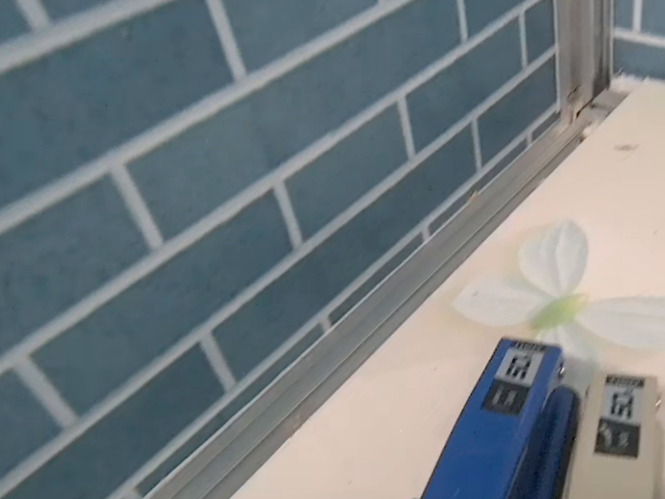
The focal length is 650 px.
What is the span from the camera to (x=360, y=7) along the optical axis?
1.113ft

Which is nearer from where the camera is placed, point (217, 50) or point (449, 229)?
point (217, 50)

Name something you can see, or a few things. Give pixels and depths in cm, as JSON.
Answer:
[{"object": "beige stapler", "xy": [621, 484], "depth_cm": 16.4}, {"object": "blue stapler", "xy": [495, 450], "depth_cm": 18.8}]

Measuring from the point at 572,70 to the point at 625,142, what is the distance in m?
0.10

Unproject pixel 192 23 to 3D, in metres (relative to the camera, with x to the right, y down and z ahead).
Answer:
(-0.046, -0.078, 0.287)

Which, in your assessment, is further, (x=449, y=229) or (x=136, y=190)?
(x=449, y=229)

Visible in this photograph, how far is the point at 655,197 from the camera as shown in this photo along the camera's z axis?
0.33m

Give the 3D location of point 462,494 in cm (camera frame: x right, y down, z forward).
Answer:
(3.6, 6.5, 17.8)

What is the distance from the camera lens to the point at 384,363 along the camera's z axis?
0.970ft

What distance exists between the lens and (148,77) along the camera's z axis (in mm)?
282

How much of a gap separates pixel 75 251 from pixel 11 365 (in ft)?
0.14

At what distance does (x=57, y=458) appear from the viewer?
0.30 meters

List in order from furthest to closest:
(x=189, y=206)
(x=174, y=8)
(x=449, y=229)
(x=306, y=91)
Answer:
(x=449, y=229)
(x=306, y=91)
(x=189, y=206)
(x=174, y=8)

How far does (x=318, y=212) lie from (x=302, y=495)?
5.70 inches

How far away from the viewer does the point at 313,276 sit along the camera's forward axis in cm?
36.3

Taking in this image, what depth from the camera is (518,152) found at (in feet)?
1.50

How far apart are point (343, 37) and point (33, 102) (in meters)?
0.14

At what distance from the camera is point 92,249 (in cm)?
28.7
